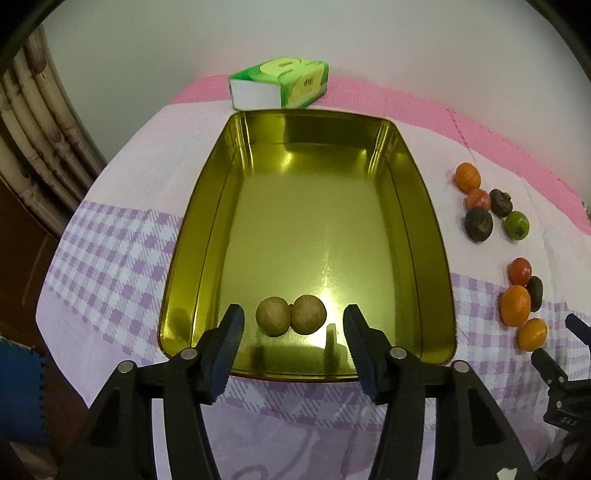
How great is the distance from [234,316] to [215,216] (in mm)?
117

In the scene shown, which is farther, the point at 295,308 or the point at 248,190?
the point at 248,190

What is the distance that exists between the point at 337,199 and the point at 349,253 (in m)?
0.056

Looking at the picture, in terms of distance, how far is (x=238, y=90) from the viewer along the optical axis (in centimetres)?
25.9

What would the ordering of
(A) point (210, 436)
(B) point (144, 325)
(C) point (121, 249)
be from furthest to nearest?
(C) point (121, 249) > (B) point (144, 325) > (A) point (210, 436)

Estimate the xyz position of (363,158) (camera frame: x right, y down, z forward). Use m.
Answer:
(0.078, -0.104, 0.234)

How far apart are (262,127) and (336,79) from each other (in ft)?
0.892

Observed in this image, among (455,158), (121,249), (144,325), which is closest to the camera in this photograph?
(144,325)

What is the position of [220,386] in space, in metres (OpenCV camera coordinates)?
(-0.028, 0.051, 0.072)

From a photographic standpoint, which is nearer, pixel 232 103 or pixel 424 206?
pixel 424 206

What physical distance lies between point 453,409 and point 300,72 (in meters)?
0.357

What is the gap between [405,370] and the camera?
0.065m

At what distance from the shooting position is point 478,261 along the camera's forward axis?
0.580 ft

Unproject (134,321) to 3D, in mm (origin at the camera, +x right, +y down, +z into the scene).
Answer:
(-137, 60, 154)

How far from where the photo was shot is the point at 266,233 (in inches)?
7.51

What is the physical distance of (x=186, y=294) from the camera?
0.143m

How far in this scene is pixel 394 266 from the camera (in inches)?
6.95

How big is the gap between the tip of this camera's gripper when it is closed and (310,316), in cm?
1.5

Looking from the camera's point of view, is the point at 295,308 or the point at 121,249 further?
the point at 121,249

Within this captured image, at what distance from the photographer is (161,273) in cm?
17.3

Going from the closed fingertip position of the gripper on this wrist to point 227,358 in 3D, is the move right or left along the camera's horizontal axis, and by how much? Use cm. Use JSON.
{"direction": "left", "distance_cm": 2.8}

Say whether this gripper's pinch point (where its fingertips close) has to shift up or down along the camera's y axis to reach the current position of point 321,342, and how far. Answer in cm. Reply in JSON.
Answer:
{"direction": "down", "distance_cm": 3.0}

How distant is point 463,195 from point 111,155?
116.6cm

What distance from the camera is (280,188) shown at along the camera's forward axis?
8.38 inches

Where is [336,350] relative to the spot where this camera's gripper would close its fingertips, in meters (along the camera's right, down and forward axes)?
(0.030, 0.035, 0.018)

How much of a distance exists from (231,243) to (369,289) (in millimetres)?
118

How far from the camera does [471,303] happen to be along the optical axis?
15.7cm
